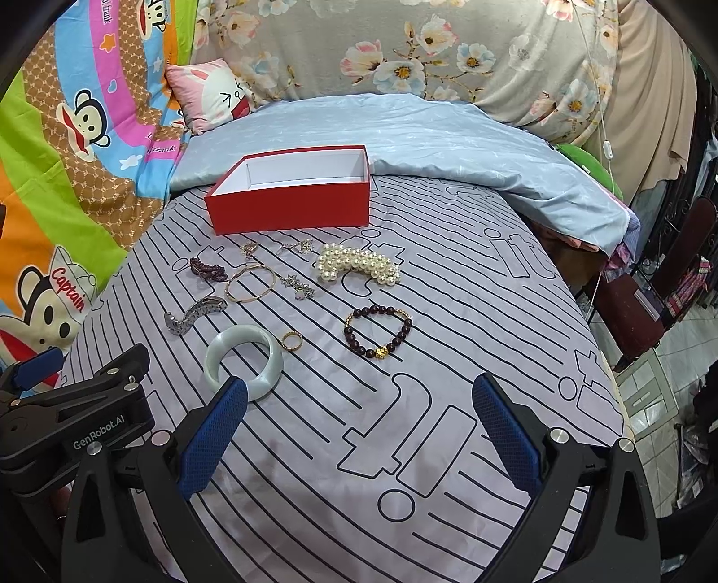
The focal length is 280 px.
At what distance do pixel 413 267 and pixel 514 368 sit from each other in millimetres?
157

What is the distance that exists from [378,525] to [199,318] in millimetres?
260

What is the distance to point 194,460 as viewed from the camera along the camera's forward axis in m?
0.063

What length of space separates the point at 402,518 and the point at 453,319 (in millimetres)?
185

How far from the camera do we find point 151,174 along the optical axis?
461 millimetres

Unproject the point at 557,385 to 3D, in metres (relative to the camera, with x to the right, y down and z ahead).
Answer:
(0.185, 0.079, 0.206)

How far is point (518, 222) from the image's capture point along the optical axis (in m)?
0.399

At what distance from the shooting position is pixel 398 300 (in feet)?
0.919

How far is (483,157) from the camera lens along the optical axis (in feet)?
1.757

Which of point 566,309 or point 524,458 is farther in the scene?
point 566,309

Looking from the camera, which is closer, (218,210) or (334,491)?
(334,491)

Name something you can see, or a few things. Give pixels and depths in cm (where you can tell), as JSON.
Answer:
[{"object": "pearl strand", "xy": [356, 265]}, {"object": "box", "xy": [291, 211], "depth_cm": 34.5}, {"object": "dark beaded bracelet", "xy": [377, 332]}, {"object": "striped grey bedsheet", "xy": [449, 278], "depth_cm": 30.0}]

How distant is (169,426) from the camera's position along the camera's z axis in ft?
0.599

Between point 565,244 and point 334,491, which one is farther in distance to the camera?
point 565,244

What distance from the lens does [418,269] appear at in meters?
0.310

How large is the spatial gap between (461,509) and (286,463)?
0.131 meters

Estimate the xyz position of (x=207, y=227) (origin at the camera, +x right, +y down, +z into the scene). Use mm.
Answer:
(-244, -118, 384)

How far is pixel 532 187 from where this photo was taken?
46.0cm
